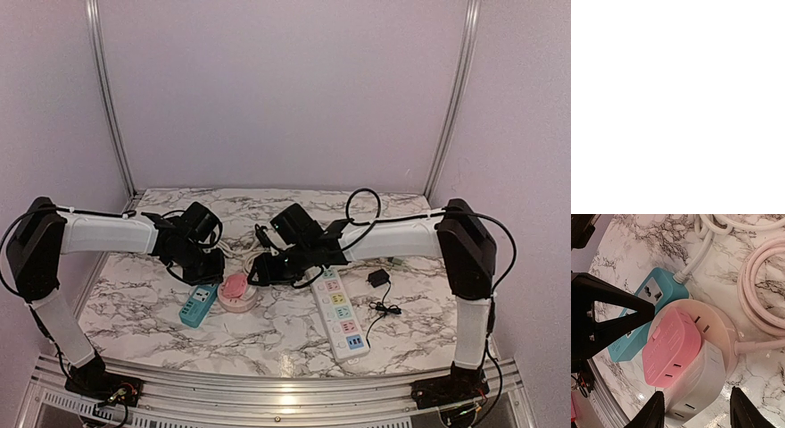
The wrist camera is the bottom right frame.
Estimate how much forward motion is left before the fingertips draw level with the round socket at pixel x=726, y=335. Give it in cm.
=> 4.7
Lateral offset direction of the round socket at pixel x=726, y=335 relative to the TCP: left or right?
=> right
